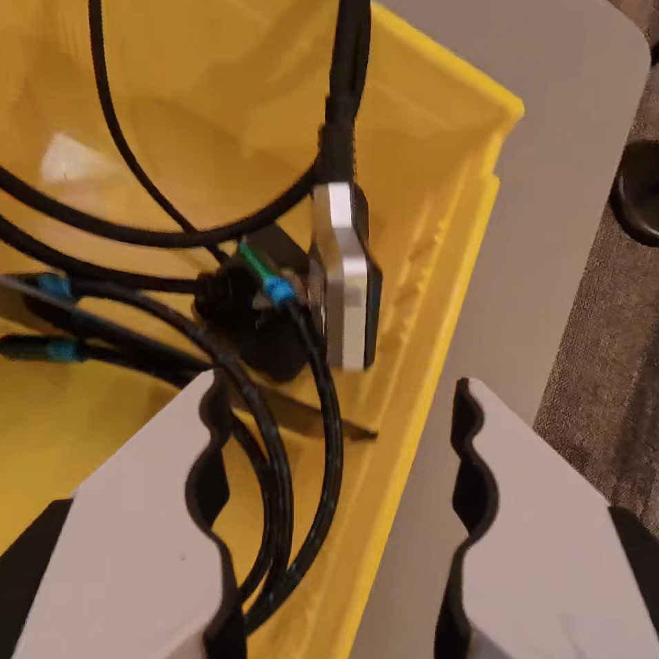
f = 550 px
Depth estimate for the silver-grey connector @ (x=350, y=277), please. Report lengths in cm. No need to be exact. 18 centimeters
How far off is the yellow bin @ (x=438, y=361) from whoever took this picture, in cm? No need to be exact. 20 centimeters
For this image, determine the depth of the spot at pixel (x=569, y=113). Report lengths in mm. 386 millimeters
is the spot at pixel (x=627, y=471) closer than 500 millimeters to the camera no
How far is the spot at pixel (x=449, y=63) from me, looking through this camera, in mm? 232 millimeters
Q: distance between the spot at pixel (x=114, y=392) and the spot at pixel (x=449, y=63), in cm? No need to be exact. 20 centimeters
